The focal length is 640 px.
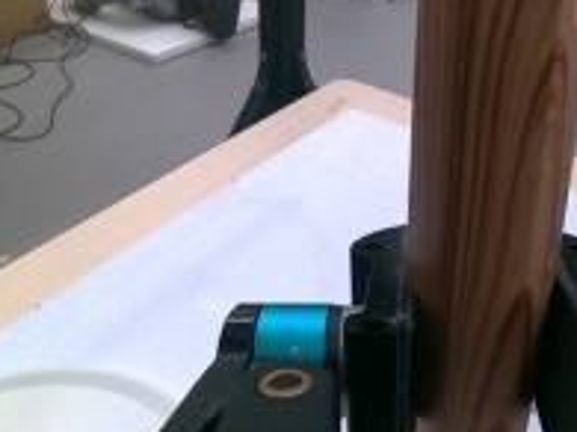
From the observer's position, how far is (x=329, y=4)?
2.903 m

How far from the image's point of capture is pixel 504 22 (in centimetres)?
6.7

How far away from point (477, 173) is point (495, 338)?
2.3 cm

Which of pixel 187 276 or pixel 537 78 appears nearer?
pixel 537 78

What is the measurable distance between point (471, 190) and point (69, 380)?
375mm

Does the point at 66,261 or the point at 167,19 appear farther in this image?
the point at 167,19

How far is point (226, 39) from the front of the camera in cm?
249.7

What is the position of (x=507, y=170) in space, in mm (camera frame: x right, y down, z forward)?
(26, -5, 72)

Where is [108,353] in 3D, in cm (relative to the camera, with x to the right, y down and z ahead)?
(-11.3, 8.9, 43.5)

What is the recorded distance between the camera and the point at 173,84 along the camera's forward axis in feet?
7.191

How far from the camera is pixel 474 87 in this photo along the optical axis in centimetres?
7.0

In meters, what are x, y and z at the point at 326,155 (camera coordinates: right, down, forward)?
(0.040, -0.060, 0.641)

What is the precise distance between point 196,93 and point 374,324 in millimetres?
2128

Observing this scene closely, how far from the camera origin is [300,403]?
6.7 cm

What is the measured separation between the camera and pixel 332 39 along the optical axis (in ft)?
8.433

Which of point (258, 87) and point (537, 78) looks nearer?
point (537, 78)

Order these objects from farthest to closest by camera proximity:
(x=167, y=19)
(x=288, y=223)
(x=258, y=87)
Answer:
1. (x=167, y=19)
2. (x=258, y=87)
3. (x=288, y=223)

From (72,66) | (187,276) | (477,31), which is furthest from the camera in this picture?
(72,66)

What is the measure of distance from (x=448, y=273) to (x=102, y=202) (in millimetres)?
1646

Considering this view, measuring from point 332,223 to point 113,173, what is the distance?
1312mm

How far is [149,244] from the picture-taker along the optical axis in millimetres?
525

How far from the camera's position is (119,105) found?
2.069 meters

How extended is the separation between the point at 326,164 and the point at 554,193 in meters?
0.555
